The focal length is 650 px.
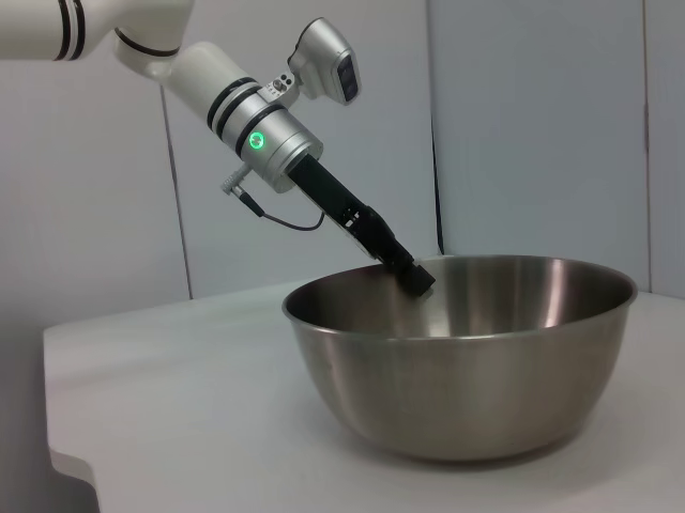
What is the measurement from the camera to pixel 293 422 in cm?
46.0

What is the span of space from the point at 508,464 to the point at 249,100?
0.33 metres

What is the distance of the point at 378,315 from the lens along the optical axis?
1.700 ft

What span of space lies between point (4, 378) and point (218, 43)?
50.4 centimetres

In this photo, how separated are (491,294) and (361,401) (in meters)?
0.18

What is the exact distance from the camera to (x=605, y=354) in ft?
1.19

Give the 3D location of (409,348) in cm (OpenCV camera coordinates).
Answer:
(3.1, 4.8, 34.2)

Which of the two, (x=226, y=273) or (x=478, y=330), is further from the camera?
(x=226, y=273)

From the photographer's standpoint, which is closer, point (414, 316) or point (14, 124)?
point (414, 316)

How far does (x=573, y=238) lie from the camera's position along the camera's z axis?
31.84 inches

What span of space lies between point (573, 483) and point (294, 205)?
0.65 meters

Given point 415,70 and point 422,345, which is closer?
point 422,345

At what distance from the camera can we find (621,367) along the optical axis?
1.688ft

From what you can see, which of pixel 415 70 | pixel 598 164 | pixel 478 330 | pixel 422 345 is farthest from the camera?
pixel 415 70

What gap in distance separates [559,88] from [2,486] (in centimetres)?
84.2

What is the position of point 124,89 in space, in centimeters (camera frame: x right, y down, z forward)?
(-28.4, -21.3, 82.4)

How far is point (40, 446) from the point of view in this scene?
824 mm

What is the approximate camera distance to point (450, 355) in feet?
1.11

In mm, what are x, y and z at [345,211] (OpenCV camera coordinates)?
(-4, -36, 500)

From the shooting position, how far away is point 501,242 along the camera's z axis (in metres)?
0.93

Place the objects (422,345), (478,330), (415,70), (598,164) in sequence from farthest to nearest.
(415,70), (598,164), (478,330), (422,345)

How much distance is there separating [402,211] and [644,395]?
0.61 meters

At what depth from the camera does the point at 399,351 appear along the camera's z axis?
13.57 inches
